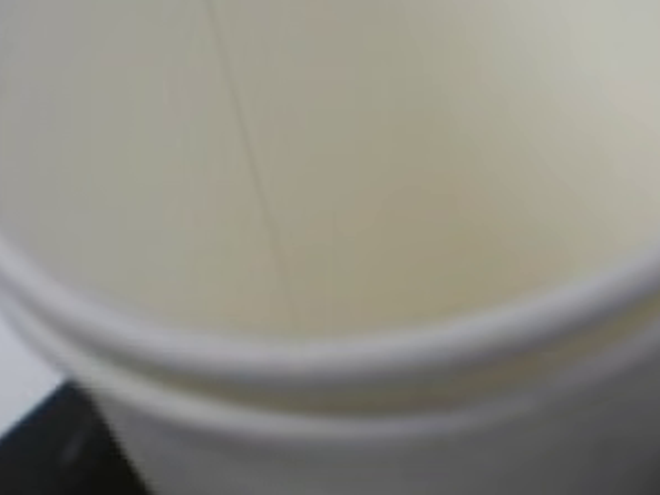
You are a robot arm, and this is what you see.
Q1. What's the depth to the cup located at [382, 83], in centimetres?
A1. 12.5 centimetres

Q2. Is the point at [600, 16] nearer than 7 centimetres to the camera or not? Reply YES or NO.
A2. NO

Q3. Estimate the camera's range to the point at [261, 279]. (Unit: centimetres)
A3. 13.7 centimetres

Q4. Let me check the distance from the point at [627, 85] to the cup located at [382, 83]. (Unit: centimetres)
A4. 2.9 centimetres

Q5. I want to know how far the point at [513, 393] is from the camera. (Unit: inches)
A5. 2.7 inches

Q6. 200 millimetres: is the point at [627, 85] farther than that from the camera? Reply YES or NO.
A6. NO

